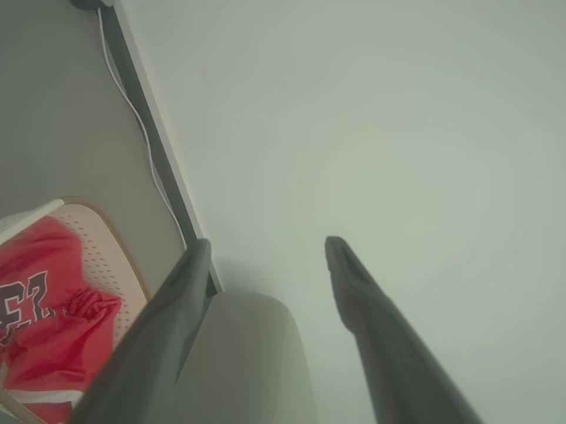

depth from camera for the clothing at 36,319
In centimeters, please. 35.6 centimeters
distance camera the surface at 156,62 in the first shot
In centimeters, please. 68.0 centimeters
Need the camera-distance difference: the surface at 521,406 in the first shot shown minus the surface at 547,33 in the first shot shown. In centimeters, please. 49.3 centimeters
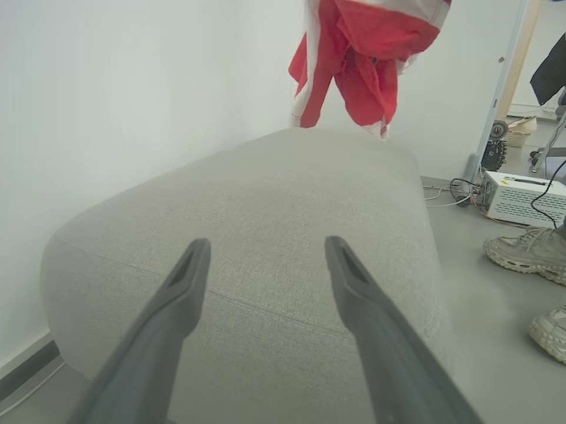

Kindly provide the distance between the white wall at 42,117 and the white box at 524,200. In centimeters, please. 146.7 centimeters
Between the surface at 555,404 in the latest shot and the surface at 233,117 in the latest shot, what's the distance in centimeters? 110.8 centimeters
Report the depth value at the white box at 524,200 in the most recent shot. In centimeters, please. 108.9 centimeters
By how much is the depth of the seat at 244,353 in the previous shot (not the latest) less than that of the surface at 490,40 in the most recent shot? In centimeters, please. 50.8 centimeters
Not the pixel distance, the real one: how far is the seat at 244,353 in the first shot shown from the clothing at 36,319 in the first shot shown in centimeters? 42.6 centimeters
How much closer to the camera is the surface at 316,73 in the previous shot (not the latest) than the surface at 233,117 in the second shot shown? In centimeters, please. 39.8 centimeters
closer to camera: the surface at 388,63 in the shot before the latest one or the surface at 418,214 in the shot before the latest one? the surface at 388,63 in the shot before the latest one
